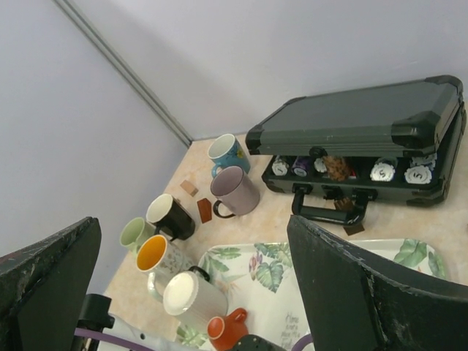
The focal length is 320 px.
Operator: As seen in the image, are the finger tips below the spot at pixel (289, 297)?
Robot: No.
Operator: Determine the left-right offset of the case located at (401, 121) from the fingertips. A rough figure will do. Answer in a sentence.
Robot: Laterally, the case located at (401, 121) lies away from the gripper tips by 291 mm right.
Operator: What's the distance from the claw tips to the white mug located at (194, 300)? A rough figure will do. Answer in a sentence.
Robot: The gap between the jaw tips and the white mug located at (194, 300) is about 444 mm.
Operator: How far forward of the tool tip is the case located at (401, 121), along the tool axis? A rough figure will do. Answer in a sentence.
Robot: Projected onto the approach axis, the distance from the fingertips to the case located at (401, 121) comes to 272 mm.
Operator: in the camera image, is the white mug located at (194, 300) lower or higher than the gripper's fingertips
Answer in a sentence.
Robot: In the camera image, the white mug located at (194, 300) appears lower than the gripper's fingertips.
